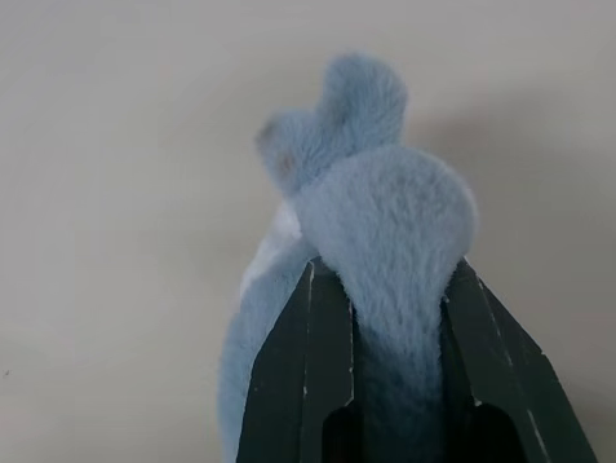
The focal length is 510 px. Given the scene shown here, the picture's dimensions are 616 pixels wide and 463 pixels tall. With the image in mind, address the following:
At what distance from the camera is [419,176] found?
0.079 metres

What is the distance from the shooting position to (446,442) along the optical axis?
0.069 metres

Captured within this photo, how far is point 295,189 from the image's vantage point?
0.094m

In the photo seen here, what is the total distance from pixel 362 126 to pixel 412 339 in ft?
0.138

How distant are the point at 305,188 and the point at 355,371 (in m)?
0.037

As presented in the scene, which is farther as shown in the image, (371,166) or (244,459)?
(371,166)

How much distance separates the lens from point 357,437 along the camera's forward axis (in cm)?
6.3

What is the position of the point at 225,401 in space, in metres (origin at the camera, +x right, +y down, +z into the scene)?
(-0.015, 0.032, 0.096)

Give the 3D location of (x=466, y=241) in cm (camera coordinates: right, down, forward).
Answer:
(2.5, 0.1, 7.9)

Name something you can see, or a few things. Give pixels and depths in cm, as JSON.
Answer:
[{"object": "grey plush charm", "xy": [382, 210], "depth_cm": 7.6}]

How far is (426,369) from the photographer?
70mm

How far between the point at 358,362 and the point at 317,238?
23 mm

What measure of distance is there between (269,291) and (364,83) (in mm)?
43

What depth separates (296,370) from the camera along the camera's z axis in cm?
6.5

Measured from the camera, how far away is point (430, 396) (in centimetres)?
7.0

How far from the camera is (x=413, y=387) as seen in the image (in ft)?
0.229
